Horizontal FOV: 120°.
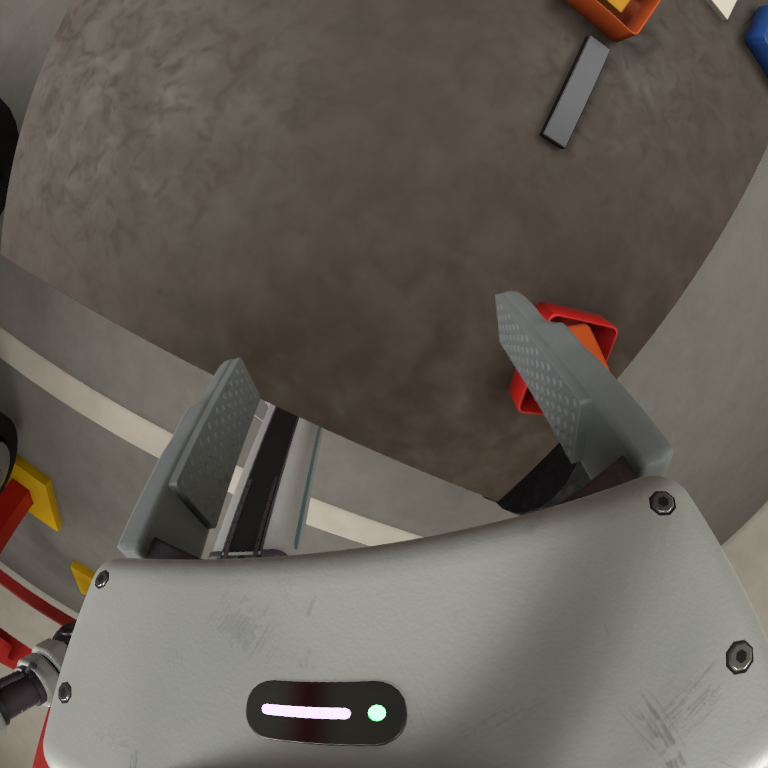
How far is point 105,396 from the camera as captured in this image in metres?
1.583

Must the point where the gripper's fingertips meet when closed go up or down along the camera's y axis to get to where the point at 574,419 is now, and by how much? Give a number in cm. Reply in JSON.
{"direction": "down", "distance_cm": 2.3}

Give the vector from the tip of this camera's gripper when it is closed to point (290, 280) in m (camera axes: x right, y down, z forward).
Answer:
(-0.097, -0.099, 0.238)

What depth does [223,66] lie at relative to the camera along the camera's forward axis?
0.253 metres

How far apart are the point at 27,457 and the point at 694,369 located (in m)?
4.590

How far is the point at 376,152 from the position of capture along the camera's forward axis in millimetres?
314

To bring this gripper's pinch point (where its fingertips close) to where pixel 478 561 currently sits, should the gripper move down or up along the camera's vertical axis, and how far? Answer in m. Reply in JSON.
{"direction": "down", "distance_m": 0.036}

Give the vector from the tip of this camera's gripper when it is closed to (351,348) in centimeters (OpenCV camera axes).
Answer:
(-3.2, -2.7, 28.2)

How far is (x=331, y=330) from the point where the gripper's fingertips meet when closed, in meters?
0.279

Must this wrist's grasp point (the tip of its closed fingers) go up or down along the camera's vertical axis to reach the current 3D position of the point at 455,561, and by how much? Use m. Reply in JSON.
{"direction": "down", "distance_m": 0.037}

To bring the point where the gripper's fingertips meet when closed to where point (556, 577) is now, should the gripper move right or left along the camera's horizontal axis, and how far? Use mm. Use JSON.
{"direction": "right", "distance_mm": 26}

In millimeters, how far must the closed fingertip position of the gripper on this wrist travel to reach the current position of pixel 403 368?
298

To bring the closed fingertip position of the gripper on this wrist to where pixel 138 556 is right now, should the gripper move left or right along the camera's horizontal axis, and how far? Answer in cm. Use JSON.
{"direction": "left", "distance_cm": 5.4}

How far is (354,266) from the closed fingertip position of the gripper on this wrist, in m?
0.258

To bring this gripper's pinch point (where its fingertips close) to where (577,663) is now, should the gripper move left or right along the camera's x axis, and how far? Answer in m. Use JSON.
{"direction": "right", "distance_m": 0.026}

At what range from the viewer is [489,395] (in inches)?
18.24

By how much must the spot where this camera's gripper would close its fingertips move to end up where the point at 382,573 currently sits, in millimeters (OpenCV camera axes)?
(6, 39, -102)

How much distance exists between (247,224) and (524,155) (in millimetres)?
301

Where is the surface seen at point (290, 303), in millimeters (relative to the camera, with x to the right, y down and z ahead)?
(-105, -90, 397)

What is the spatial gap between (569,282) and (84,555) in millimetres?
4411
